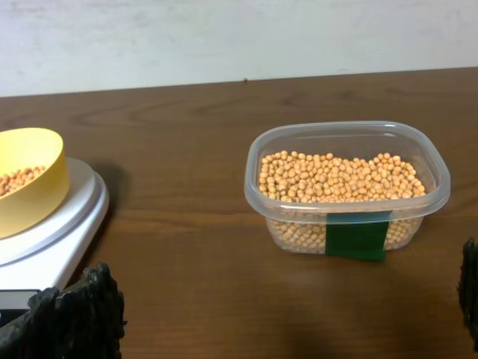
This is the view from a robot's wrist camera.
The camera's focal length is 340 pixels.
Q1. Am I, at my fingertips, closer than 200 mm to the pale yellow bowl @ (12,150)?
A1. no

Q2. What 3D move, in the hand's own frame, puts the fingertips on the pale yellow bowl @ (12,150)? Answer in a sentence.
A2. In the tool frame, the offset from the fingertips to the pale yellow bowl @ (12,150) is 266 mm to the left, 55 mm down and 240 mm forward.

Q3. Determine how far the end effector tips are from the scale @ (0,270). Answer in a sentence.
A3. The scale @ (0,270) is located 295 mm from the end effector's fingertips.

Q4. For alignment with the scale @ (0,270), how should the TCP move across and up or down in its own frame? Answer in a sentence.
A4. The alignment correction needed for the scale @ (0,270) in the gripper's own frame is 228 mm to the left and 121 mm down.

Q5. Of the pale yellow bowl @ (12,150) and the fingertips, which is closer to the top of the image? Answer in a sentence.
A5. The pale yellow bowl @ (12,150) is nearer the top of the image than the fingertips.

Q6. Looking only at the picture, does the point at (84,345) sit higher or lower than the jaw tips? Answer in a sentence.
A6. The point at (84,345) is lower in the picture.

